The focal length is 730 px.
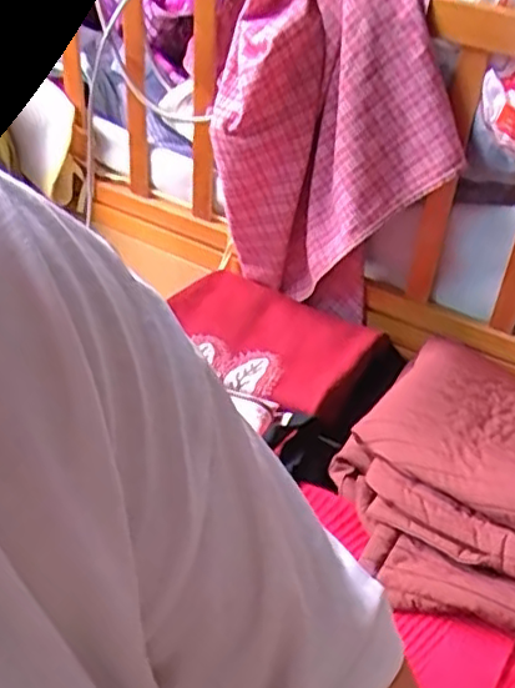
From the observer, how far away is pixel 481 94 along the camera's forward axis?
70.9 cm

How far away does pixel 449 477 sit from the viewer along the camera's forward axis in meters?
0.641

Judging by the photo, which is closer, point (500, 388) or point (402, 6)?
point (402, 6)

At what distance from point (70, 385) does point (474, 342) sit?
2.333 feet

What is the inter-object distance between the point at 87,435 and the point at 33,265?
0.050 meters

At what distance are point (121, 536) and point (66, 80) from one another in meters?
0.900

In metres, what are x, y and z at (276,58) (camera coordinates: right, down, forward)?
(0.019, -0.270, 0.721)

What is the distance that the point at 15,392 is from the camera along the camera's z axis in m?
0.204

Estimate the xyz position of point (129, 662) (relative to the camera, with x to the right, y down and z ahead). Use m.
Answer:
(-0.043, 0.106, 0.239)

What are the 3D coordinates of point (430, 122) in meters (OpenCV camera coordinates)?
(0.167, -0.211, 0.716)

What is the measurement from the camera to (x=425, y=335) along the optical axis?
881mm

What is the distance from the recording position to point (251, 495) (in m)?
0.269

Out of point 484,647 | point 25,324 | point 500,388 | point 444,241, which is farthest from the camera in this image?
point 444,241

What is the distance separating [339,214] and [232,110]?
5.85 inches

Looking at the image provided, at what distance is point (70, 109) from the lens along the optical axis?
3.324 ft

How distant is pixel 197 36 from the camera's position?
864 millimetres

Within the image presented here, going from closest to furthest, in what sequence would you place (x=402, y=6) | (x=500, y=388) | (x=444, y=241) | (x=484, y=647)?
(x=484, y=647), (x=402, y=6), (x=500, y=388), (x=444, y=241)

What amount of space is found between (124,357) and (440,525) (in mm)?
481

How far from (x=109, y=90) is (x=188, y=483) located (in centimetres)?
90.5

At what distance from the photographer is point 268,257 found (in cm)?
90.6

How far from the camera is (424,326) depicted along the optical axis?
880 millimetres

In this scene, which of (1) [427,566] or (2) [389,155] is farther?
(2) [389,155]

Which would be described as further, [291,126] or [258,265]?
[258,265]
